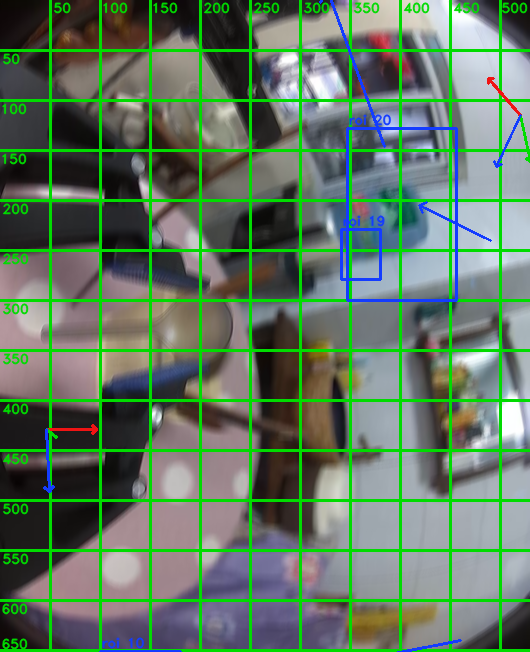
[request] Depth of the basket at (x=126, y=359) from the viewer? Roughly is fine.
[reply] 25 cm
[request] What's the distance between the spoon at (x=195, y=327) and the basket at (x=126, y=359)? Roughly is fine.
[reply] 17 cm
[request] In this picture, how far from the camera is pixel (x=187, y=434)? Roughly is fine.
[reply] 40 cm
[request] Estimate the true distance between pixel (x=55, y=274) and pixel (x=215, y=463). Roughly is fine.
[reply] 43 cm
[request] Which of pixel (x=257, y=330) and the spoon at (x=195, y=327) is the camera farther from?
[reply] Pixel (x=257, y=330)
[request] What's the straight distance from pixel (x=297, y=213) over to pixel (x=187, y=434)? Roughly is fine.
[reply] 86 cm
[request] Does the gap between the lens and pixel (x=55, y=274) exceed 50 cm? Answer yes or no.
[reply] No
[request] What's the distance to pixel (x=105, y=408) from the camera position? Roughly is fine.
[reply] 6 cm
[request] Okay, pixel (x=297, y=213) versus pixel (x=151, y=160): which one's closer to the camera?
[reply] Pixel (x=151, y=160)
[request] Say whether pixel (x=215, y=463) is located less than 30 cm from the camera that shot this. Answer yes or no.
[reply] No
